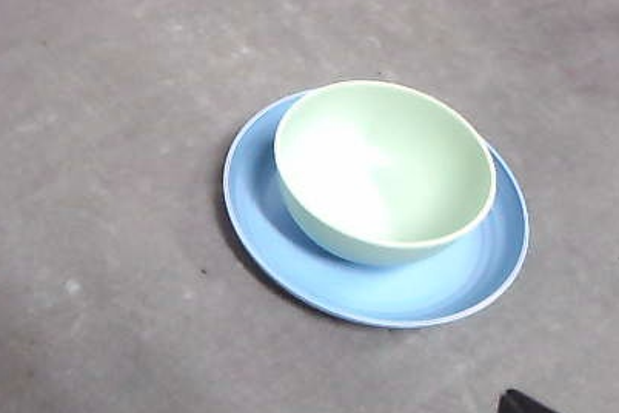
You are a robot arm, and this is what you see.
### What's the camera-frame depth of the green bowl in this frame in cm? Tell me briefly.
About 49.2 centimeters.

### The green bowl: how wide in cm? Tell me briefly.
13.3 centimeters wide.

